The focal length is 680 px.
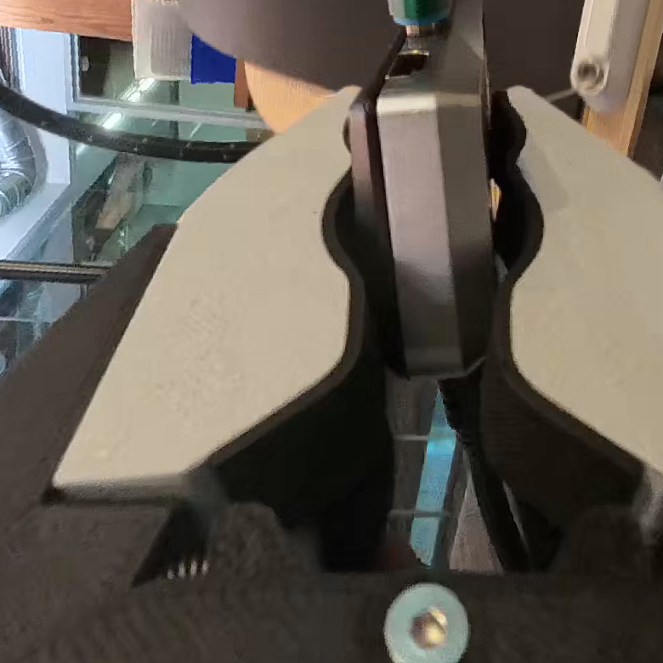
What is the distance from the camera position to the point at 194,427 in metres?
0.07

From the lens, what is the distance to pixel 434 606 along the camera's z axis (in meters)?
0.06

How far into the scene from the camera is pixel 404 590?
57 mm

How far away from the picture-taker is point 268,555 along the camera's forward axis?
0.210ft

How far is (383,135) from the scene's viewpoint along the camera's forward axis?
0.268 feet

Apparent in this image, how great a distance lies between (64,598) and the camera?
0.07 metres

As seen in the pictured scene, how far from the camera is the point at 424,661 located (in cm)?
5.8

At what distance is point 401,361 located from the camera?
9.4 cm

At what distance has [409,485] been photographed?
500.3cm
